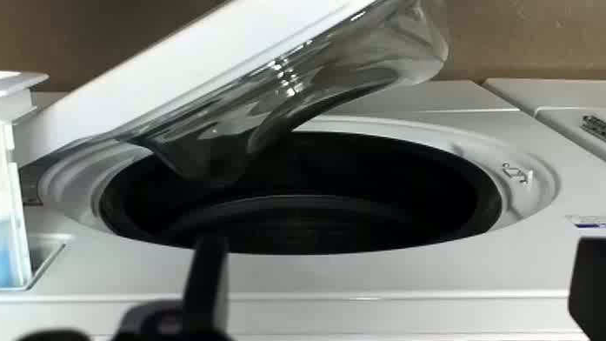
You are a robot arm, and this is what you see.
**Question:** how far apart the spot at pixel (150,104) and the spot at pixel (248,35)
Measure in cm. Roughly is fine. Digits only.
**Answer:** 8

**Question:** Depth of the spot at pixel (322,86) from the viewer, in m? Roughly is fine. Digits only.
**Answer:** 0.52

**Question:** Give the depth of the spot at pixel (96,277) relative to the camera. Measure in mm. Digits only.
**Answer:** 418

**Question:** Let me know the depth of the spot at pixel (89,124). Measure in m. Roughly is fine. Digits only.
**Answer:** 0.43

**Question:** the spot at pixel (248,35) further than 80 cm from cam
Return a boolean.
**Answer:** False

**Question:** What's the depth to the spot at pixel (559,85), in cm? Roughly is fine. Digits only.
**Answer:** 109

